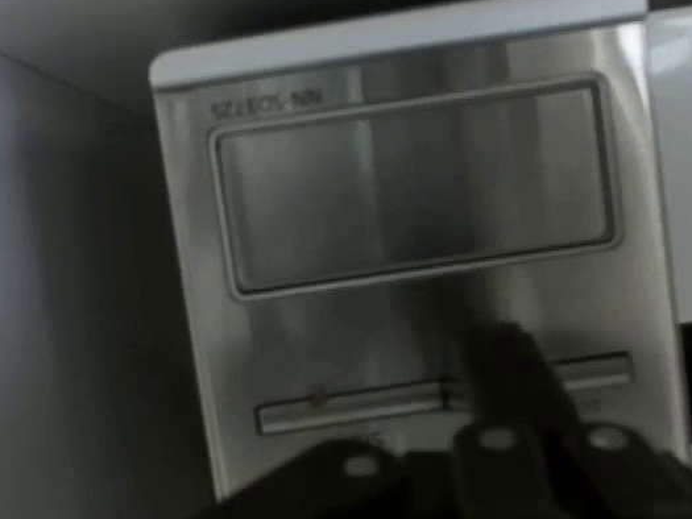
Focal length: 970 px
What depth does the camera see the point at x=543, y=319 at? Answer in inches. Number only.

6.7

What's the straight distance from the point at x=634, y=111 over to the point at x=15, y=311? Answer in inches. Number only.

5.3

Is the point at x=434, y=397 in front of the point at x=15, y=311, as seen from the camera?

yes

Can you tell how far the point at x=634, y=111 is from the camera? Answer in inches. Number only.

6.5

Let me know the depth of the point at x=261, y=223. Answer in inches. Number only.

6.5

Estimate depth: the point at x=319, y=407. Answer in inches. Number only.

6.7

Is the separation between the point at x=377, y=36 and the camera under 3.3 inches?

no

